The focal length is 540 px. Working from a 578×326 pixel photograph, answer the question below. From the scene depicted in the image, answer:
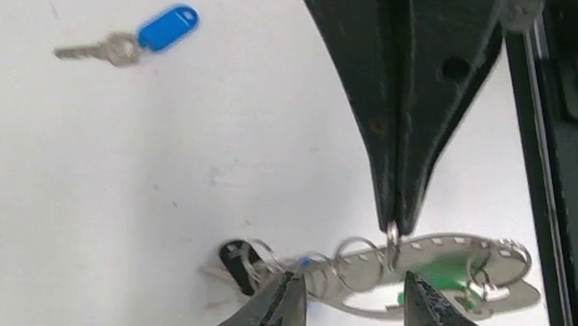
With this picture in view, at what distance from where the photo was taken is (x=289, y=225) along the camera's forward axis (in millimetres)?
365

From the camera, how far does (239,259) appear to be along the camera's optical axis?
34.9cm

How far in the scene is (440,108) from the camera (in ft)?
0.500

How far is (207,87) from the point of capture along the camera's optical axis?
399 millimetres

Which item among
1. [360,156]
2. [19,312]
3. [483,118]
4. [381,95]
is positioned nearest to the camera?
[381,95]

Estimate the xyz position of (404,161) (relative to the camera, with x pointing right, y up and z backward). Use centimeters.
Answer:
(3.7, 0.1, -17.1)

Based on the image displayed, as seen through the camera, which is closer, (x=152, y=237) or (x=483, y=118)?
(x=152, y=237)

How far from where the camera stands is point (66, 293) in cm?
33.2

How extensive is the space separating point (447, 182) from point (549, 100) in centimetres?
13.1

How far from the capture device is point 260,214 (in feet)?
1.200

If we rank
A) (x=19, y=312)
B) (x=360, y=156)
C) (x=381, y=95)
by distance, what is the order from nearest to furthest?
(x=381, y=95) < (x=19, y=312) < (x=360, y=156)

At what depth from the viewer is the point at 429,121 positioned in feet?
0.513

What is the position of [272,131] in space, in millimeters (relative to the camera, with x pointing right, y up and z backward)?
(-11, 22, -392)

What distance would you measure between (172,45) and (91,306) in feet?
0.622

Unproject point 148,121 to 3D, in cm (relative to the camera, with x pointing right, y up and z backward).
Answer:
(-9.3, 2.7, -38.3)

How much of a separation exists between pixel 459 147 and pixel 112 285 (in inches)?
10.28

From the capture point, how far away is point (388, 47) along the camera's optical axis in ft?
0.476

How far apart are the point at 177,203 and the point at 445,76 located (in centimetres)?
25.1

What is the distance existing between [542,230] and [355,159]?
0.510 feet

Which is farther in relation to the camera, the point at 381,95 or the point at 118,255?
the point at 118,255

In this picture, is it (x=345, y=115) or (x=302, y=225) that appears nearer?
(x=302, y=225)

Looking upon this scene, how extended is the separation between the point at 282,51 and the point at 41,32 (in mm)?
163

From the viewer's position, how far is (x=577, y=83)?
441 millimetres
